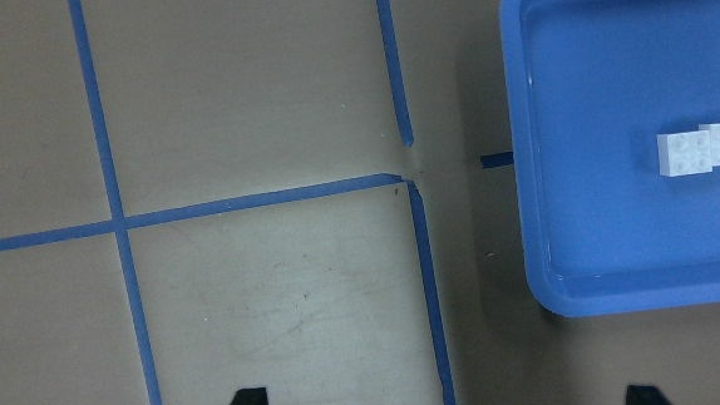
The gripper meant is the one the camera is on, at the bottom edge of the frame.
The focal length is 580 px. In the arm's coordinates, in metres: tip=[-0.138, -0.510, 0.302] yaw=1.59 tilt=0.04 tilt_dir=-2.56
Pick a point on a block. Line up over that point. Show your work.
Block: at (684, 153)
Spot straight below the gripper: (427, 225)
Error right in the image ≈ 0.195 m
Error up in the image ≈ 0.057 m
Image right, in the arm's axes = (cos(yaw), sin(yaw)) = (cos(1.59), sin(1.59)) = (-0.019, 1.000)
Image up, in the arm's axes = (-sin(yaw), cos(yaw)) = (-1.000, -0.019)
Move = error right * image right + error up * image up = 0.195 * (-0.019, 1.000) + 0.057 * (-1.000, -0.019) = (-0.061, 0.194) m
Goal = tip + move = (-0.138, -0.510) + (-0.061, 0.194) = (-0.199, -0.316) m
Distance to move = sqrt((-0.061)^2 + 0.194^2) = 0.203 m
Lined up before moving (within 0.02 m)? 0.203 >= 0.02, so no
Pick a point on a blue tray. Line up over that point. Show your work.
Blue tray: at (634, 44)
Spot straight below the gripper: (427, 225)
Error right in the image ≈ 0.163 m
Error up in the image ≈ 0.143 m
Image right, in the arm's axes = (cos(yaw), sin(yaw)) = (cos(1.59), sin(1.59)) = (-0.019, 1.000)
Image up, in the arm's axes = (-sin(yaw), cos(yaw)) = (-1.000, -0.019)
Move = error right * image right + error up * image up = 0.163 * (-0.019, 1.000) + 0.143 * (-1.000, -0.019) = (-0.146, 0.160) m
Goal = tip + move = (-0.138, -0.510) + (-0.146, 0.160) = (-0.284, -0.350) m
Distance to move = sqrt((-0.146)^2 + 0.160^2) = 0.217 m
Lined up before moving (within 0.02 m)? 0.217 >= 0.02, so no
